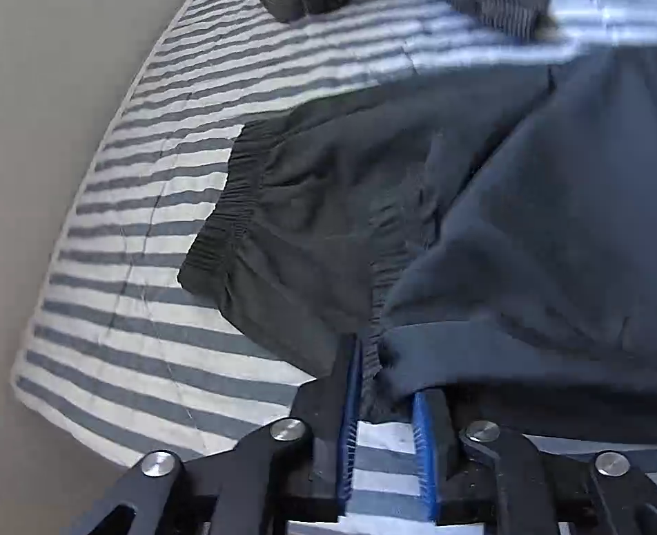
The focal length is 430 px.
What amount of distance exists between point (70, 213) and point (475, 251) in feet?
1.327

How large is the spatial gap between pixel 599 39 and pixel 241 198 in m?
0.268

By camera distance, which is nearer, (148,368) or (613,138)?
(613,138)

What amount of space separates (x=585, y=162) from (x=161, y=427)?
0.924 ft

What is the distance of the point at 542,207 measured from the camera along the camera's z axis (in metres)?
0.155

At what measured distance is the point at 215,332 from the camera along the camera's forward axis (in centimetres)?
25.5

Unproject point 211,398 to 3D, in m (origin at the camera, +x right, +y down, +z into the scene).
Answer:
(-0.071, 0.078, 0.240)

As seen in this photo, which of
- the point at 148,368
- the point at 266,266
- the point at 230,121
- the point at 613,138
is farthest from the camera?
the point at 230,121

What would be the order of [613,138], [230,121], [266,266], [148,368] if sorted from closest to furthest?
[613,138] → [266,266] → [148,368] → [230,121]

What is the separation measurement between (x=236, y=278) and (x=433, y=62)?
200 millimetres

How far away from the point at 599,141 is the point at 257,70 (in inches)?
11.58

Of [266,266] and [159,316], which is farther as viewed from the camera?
[159,316]

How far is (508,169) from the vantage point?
163mm

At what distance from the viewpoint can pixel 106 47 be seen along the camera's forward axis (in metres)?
0.380

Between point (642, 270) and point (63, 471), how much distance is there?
16.56 inches

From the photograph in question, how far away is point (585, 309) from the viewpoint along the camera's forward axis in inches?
5.49

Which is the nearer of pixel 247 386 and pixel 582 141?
pixel 582 141

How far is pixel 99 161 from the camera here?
0.401 m

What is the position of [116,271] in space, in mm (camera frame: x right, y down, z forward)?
(-176, 6, 321)

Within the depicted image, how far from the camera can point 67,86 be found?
351 millimetres

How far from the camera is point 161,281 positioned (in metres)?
0.292

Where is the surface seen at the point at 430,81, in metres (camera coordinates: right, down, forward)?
(0.057, -0.107, 0.222)

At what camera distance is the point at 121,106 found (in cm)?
41.8
